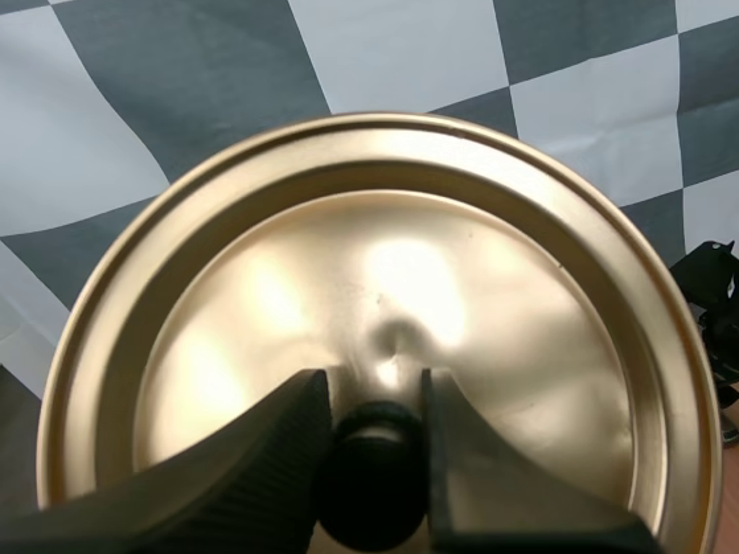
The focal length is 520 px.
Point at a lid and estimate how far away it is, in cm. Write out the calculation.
Position in the image: (366, 247)
Endpoints: (82, 294), (707, 361)
Size in pixels = sqrt((707 - 82)**2 + (361 - 294)**2) = 629 px
Actual size ~ 17.3 cm
Depth = focal length * actual size / size in pixels = 520 * 17.3 / 629 = 14.3 cm
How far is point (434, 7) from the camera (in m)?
0.424
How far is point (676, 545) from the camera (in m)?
0.134
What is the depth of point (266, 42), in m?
0.420
